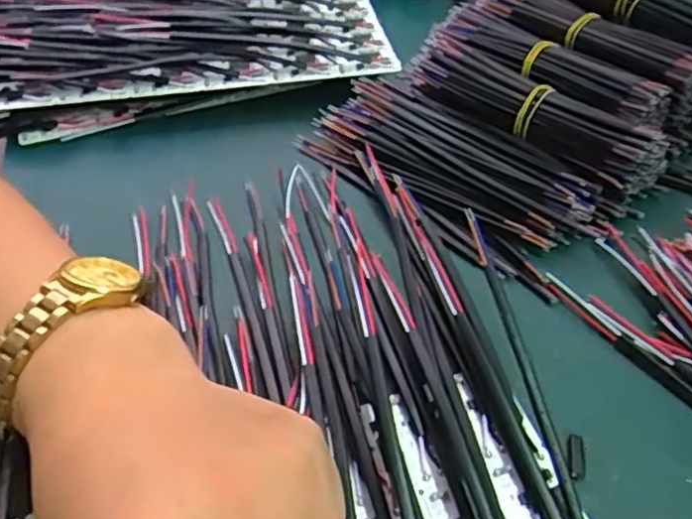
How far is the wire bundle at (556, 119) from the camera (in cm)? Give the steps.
Endpoints: (415, 62), (659, 172)
Actual size: about 14.7 cm
Size in the image = sqrt((659 - 415)^2 + (172 - 62)^2) = 268 px
Focal length: about 640 px
Distance from the camera = focal length * actual size / size in the image = 640 * 14.7 / 268 = 35.1 cm
